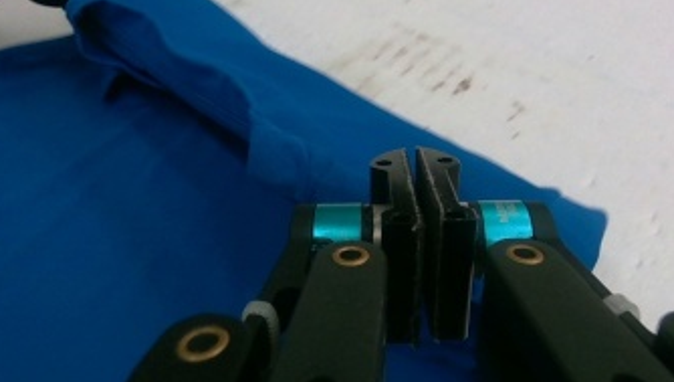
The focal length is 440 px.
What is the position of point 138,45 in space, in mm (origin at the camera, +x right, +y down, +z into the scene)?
(-98, -72, 222)

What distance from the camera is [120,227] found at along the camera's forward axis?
0.194m

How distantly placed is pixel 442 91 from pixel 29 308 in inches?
8.29

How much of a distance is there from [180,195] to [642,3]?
12.60 inches

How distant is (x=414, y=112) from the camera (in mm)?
229

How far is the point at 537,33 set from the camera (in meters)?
0.267

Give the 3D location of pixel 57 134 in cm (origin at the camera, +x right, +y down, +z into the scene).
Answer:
(-14.1, -2.9, 23.1)

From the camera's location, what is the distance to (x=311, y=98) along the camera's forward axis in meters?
0.230

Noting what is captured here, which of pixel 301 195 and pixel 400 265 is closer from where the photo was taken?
pixel 400 265

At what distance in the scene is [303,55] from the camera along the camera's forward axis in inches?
10.36

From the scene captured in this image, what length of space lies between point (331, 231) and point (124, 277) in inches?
4.96

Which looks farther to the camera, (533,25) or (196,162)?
(533,25)

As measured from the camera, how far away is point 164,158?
8.52 inches

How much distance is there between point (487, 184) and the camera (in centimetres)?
18.8

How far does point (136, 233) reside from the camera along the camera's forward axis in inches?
7.56

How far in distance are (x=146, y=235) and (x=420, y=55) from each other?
0.177 m

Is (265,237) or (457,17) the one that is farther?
(457,17)

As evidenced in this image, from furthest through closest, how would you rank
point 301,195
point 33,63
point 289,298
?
point 33,63 > point 301,195 > point 289,298

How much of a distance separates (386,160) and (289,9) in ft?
0.714

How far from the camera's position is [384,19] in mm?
284

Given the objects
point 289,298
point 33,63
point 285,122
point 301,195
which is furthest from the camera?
point 33,63

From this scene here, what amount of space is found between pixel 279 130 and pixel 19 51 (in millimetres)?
199

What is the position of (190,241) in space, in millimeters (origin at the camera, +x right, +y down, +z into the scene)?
(-61, 21, 188)
